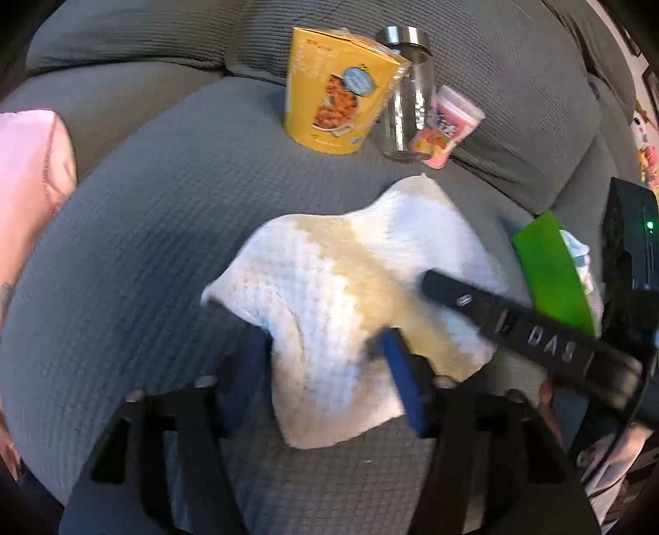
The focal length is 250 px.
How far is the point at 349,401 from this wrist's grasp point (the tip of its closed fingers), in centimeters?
3.7

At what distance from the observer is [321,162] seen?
221 millimetres

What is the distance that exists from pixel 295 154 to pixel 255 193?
0.07 m

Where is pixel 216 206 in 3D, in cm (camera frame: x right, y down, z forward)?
(-7.7, -4.3, 15.6)

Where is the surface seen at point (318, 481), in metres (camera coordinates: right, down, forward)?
(-0.005, 0.107, 0.094)

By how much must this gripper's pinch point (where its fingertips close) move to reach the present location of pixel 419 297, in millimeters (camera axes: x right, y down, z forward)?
(54, -18, 14)

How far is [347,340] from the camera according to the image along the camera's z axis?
0.11m

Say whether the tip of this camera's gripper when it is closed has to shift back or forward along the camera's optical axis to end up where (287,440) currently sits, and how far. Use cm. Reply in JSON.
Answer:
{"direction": "back", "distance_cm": 3.1}

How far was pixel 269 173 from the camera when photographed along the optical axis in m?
0.19

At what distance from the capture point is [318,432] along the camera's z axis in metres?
0.10

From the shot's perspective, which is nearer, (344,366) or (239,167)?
(344,366)

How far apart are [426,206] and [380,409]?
144mm

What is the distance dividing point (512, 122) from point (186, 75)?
49.0 cm

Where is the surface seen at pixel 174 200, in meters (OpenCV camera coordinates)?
(-0.108, -0.048, 0.148)

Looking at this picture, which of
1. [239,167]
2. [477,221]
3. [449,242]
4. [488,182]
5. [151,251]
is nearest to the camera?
[151,251]

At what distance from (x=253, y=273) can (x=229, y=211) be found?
6.1 cm

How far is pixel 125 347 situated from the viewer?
94 millimetres

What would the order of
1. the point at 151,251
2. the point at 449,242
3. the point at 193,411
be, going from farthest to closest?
the point at 449,242, the point at 151,251, the point at 193,411

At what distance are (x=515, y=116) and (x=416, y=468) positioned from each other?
445mm

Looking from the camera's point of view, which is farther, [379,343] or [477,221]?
[477,221]

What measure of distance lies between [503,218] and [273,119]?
0.34m

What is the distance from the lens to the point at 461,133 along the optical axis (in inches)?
9.74

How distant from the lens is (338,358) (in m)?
0.11

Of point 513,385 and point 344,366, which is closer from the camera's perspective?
point 344,366

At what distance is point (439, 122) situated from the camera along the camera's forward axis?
24.7 centimetres

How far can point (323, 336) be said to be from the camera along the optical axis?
113 mm

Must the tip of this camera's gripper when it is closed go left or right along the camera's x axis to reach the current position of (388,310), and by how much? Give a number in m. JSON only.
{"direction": "right", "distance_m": 0.031}
